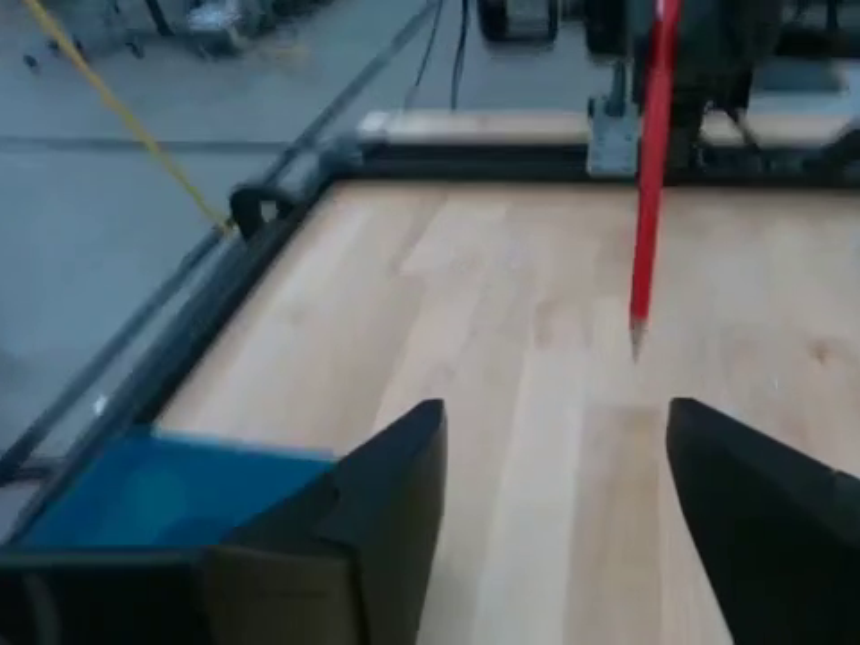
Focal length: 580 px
Query: Forward distance along the gripper's pointing direction, fingertips to the red pencil at x=662, y=61, in centimetres? Reply in plain English.
Result: Around 10.5 cm to go.
Query: Up or down, and how much, to bring the fingers in line with the red pencil at x=662, y=61 in the wrist camera picture, in centimetres? Reply in plain English.
Result: 7.2 cm up in the wrist view.
Query: Could you work out how far sideways the hand has to go to line up with the red pencil at x=662, y=61, in centimetres? Reply in plain English.
Result: 3.8 cm to the right.
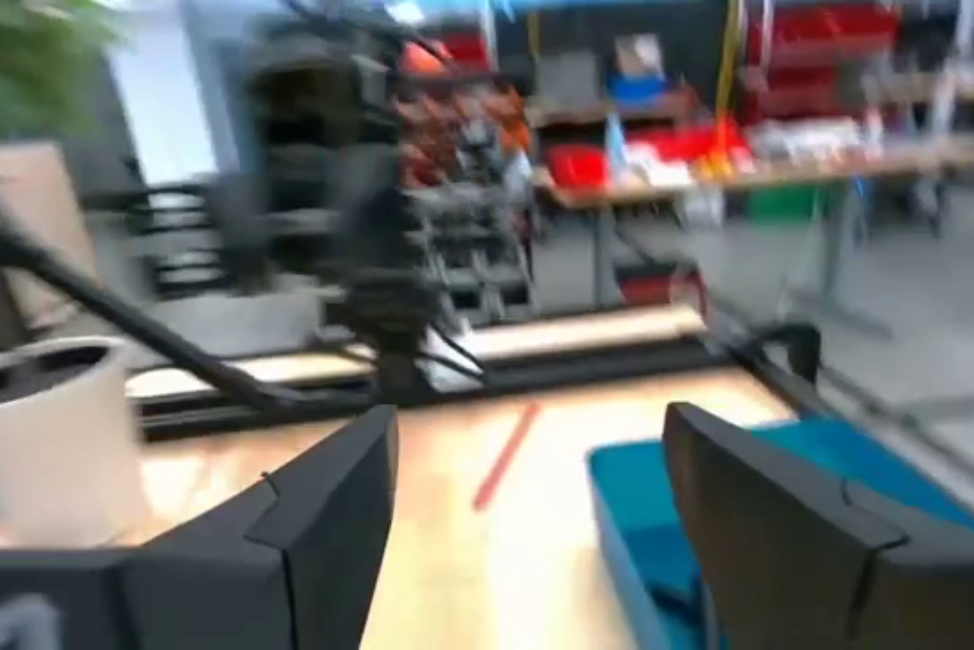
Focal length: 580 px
Query: Forward distance along the gripper's pointing direction, fingertips to the white pot at x=40, y=443, in centimetres? Reply in plain English.
Result: Around 24.5 cm to go.
Query: Up or down, and how much, to bring the fingers in line with the white pot at x=40, y=443 in the wrist camera picture, in centimetres? Reply in plain English.
Result: 15.7 cm down in the wrist view.
Query: Could you work out how far sideways the hand has to go to line up with the white pot at x=40, y=443, in centimetres? Reply in plain English.
Result: 30.7 cm to the left.
